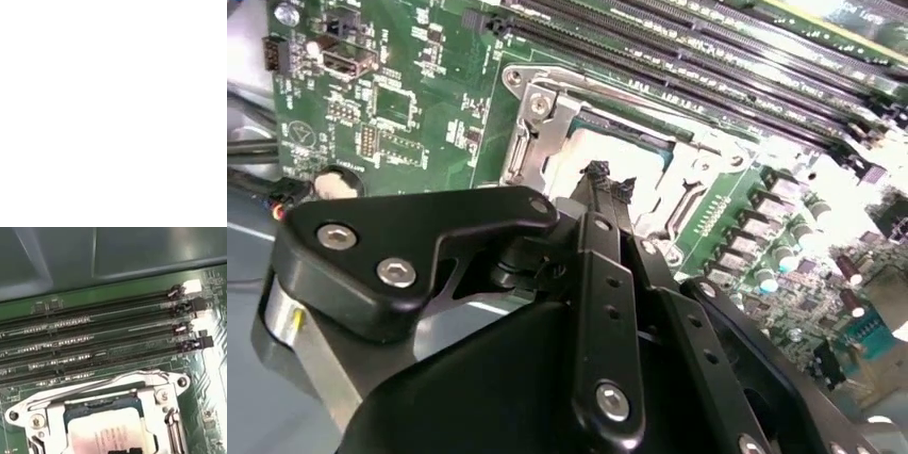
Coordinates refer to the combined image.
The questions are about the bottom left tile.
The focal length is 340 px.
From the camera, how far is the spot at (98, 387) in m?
About 0.188 m
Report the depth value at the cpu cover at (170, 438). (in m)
About 0.185 m
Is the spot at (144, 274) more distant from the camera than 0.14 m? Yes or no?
Yes
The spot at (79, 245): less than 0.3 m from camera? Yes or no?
Yes
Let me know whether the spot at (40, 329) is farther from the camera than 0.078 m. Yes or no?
Yes
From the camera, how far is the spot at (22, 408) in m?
About 0.186 m
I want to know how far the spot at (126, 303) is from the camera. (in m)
About 0.193 m
